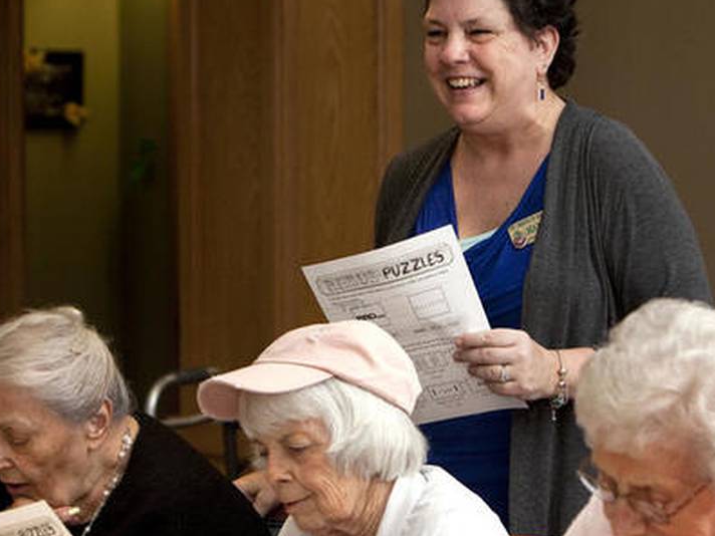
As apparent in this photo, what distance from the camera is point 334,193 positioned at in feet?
21.1

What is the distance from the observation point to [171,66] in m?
10.6

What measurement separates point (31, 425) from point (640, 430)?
146 centimetres

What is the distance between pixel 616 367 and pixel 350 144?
13.0 feet

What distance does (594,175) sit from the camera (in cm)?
365

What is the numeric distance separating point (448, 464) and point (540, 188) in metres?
0.49

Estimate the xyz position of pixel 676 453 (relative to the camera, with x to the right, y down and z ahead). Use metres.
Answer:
(0.36, 0.21, 2.50)

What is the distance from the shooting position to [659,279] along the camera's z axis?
11.8ft

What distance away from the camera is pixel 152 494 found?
143 inches

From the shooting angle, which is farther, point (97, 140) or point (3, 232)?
point (97, 140)

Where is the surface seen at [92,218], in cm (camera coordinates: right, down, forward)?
(-130, -24, 1088)

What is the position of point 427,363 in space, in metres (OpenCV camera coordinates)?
(0.11, 0.16, 3.57)

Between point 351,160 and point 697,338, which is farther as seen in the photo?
point 351,160

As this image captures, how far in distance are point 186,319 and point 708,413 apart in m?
4.31

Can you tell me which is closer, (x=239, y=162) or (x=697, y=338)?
(x=697, y=338)

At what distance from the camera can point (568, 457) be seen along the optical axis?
361cm

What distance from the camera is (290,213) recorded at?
6.38 m

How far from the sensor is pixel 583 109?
12.4 feet

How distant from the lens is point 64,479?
3691 millimetres

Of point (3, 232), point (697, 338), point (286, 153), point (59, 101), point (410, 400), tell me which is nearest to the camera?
point (697, 338)

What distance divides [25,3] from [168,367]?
1.87 metres

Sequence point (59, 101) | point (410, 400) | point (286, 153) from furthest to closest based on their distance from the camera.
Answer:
point (59, 101) > point (286, 153) > point (410, 400)

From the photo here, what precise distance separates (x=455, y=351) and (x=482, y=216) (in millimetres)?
325
